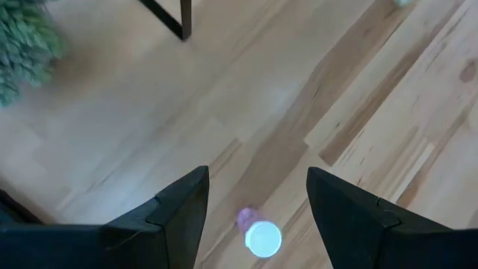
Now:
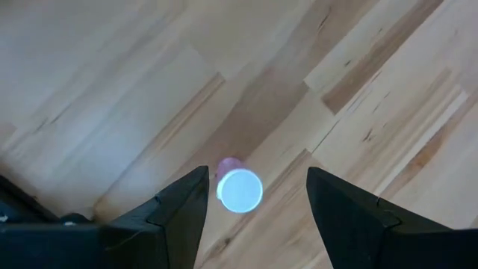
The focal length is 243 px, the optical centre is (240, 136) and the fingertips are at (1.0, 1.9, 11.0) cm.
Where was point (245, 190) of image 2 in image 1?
[268, 239]
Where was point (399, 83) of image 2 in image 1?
[379, 139]
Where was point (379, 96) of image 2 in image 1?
[364, 150]
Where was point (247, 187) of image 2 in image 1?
[269, 237]
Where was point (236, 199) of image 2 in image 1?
[261, 247]
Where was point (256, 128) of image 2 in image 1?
[268, 180]
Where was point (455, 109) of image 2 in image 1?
[425, 158]
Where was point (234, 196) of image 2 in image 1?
[259, 244]
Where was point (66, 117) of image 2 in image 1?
[112, 179]
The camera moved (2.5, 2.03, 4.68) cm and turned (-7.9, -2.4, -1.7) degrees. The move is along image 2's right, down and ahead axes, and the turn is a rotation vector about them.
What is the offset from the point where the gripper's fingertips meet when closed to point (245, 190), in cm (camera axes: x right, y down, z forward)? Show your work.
Match in image 1: (268, 239)
Lens distortion: small
With the camera's turn undone = (268, 239) rotated by (7.9, 2.4, 1.7) degrees = (274, 203)
Parallax in x = 274 − 245 = 29 px
Pixels from centre = 274 − 240 = 34 px
Depth = (focal length × move right − pixels from centre × move ahead) / parallax = (243 × 2.5 − 34 × 4.68) / 29 = (607.5 − 159.12) / 29 = 448.38 / 29 = 15.5 cm
Right of the camera = (x − centre x) × depth / focal length = (245 − 240) × 15.5 / 243 = 0.3 cm
Down from the camera = (y − centre y) × depth / focal length = (190 − 136) × 15.5 / 243 = 3.4 cm
From the fingertips = (right, down, depth) − fingertips = (0.3, 3.4, 15.5) − (1.0, 1.9, 11.0) = (-0.7, 1.5, 4.5) cm
Between the fingers? no
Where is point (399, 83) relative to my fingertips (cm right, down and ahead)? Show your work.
Match in image 1: (379, 139)
Lens distortion: small
With the camera's turn undone = (379, 139) rotated by (7.9, 2.4, 1.7) degrees = (394, 109)
Parallax in y = 109 − 83 = 26 px
Pixels from centre = 109 − 136 = -27 px
Depth = (focal length × move down − pixels from centre × move ahead) / parallax = (243 × 2.03 − (-27) × 4.68) / 26 = (493.29 − (-126.36)) / 26 = 619.65 / 26 = 23.8 cm
Right of the camera ≈ 15.8 cm
Down from the camera ≈ -5.3 cm
From the fingertips = (right, down, depth) − fingertips = (15.8, -5.3, 23.8) − (1.0, 1.9, 11.0) = (14.8, -7.2, 12.8) cm
Between the fingers? no
